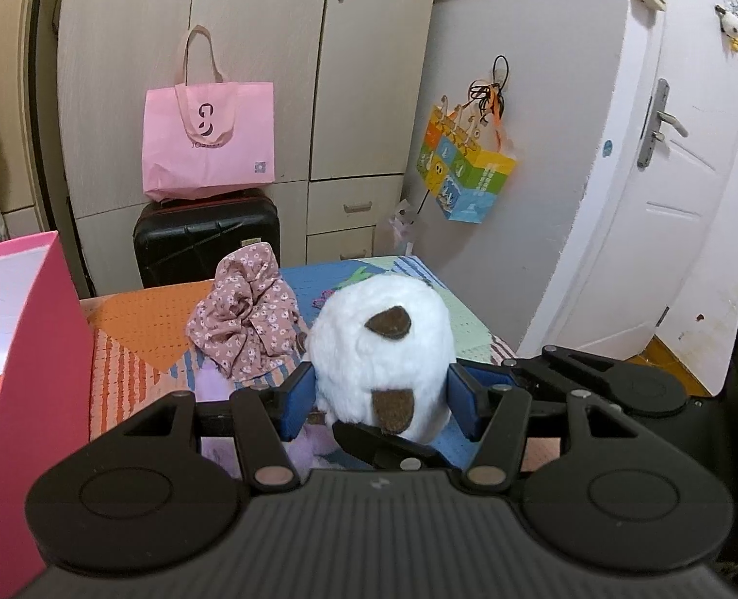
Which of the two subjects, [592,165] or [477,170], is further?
[477,170]

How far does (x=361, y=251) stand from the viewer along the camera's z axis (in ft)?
4.215

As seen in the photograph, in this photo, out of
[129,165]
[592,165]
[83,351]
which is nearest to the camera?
[83,351]

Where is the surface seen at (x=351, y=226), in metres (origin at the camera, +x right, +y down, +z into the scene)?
(-0.061, -0.245, 1.198)

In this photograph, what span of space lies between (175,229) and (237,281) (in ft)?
1.806

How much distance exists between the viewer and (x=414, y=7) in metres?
0.800

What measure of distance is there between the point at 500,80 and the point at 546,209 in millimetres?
348

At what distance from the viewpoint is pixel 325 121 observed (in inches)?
36.51

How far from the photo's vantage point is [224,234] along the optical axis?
0.749 m

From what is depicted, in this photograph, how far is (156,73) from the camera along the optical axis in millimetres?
624

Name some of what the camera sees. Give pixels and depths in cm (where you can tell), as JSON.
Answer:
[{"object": "open pink box", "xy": [39, 375]}, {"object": "patchwork cover", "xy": [145, 327], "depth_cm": 28.3}, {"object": "white plush toy", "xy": [380, 356], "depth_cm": 14.4}]

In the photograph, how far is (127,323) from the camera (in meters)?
0.281

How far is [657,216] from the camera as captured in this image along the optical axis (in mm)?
732

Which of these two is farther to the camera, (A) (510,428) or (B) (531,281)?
(B) (531,281)

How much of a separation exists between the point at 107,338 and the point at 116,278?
0.799m

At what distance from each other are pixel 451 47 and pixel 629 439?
1117 millimetres

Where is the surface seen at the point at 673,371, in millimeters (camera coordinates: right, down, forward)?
(1344, 340, 1159)

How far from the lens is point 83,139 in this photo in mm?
612
